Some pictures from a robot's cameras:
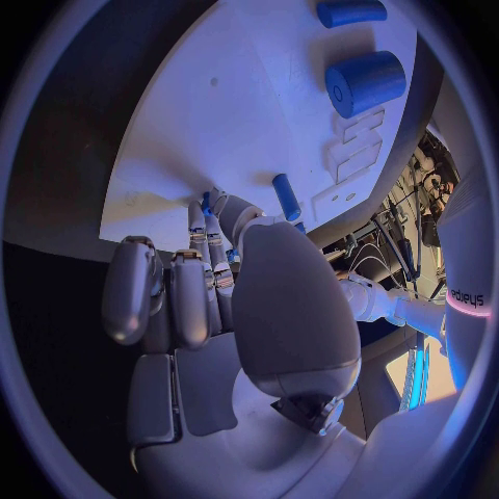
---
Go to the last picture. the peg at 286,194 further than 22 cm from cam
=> No.
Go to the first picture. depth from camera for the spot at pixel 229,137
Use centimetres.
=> Maybe 9.5 cm.
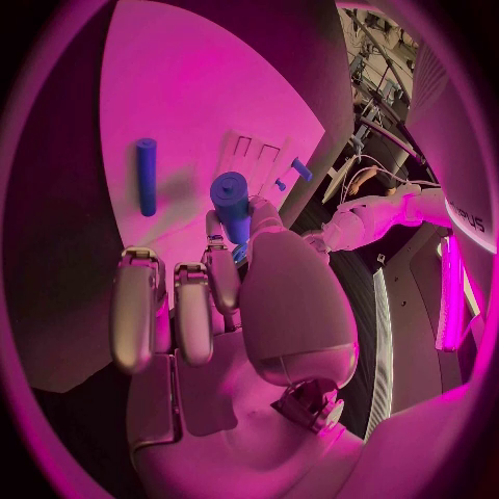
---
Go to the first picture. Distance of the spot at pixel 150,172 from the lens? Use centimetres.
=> 9.4 cm from the camera.
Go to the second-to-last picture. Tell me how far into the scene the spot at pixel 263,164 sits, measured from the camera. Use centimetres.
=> Around 12.8 cm.
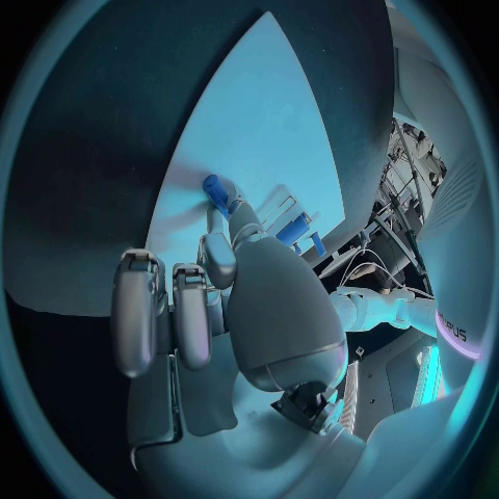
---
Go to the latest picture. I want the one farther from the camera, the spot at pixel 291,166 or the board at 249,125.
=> I'd go with the spot at pixel 291,166.
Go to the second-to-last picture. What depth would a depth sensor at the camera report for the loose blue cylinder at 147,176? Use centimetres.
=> 7.9 cm from the camera.
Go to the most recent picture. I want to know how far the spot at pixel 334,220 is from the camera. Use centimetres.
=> The depth is 29.5 cm.
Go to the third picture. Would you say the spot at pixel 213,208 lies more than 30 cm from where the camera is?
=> No.
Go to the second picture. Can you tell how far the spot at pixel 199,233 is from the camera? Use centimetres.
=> Around 19.9 cm.
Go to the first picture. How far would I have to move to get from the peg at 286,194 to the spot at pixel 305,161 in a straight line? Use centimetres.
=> ~4.8 cm
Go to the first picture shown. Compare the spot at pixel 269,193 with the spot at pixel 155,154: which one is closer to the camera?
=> Pretty sure it's the spot at pixel 155,154.
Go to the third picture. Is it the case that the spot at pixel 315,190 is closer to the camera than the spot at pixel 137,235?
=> No.
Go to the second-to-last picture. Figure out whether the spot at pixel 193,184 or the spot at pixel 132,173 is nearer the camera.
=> The spot at pixel 132,173 is nearer.
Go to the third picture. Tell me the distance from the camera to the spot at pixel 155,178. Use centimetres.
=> Depth: 9.1 cm.
